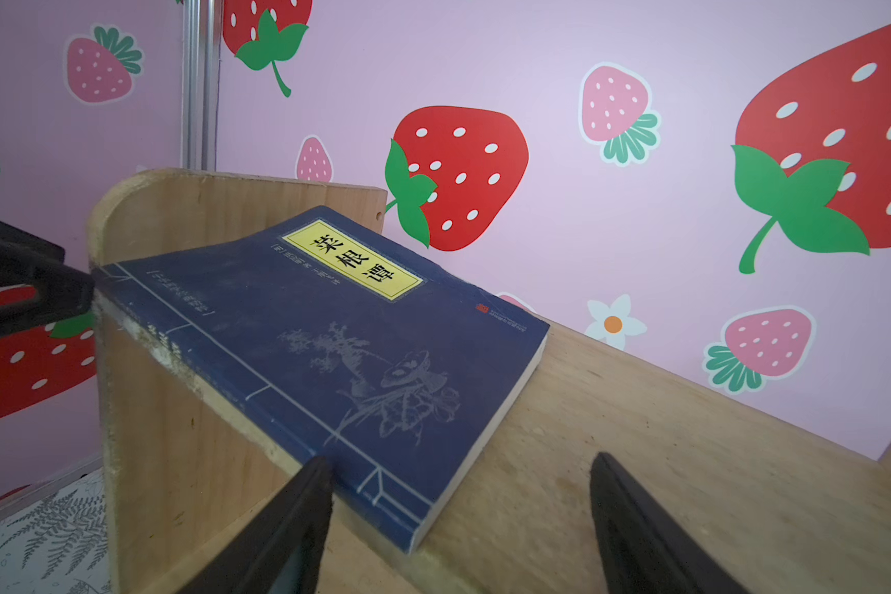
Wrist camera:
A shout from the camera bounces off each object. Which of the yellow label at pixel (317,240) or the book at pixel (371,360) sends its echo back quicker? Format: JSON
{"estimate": "the book"}

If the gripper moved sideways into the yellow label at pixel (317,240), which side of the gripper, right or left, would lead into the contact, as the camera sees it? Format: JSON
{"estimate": "left"}

